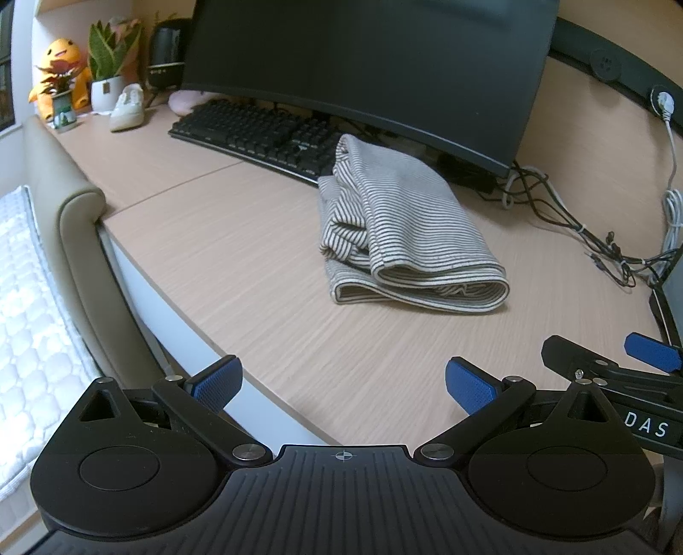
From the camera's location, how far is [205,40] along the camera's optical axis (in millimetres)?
461

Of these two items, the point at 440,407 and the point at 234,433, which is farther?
the point at 440,407

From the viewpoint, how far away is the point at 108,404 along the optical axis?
0.241 ft

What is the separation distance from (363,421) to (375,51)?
43.3 centimetres

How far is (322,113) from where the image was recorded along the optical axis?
1.703ft

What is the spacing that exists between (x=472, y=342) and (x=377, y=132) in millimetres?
409

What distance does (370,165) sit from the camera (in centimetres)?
28.9

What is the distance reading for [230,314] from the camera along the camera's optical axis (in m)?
0.225

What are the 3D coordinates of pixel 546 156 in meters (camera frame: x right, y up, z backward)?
(0.361, 0.228, -0.440)

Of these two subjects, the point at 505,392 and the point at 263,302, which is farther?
the point at 263,302

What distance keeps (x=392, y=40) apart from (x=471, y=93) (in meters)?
0.128

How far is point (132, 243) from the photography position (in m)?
0.264

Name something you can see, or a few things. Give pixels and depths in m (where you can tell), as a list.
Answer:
- wooden desk (239, 265): 0.267 m
- grey-and-white striped garment (401, 231): 0.242 m
- yellow plush toy (62, 51)
- white shoe (128, 107): 0.529 m

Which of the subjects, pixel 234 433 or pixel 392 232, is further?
pixel 392 232

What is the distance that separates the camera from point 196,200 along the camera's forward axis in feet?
1.109

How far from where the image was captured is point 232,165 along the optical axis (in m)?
0.425

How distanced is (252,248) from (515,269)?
0.977 feet

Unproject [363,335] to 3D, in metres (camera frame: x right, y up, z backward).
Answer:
(0.017, -0.037, -0.231)
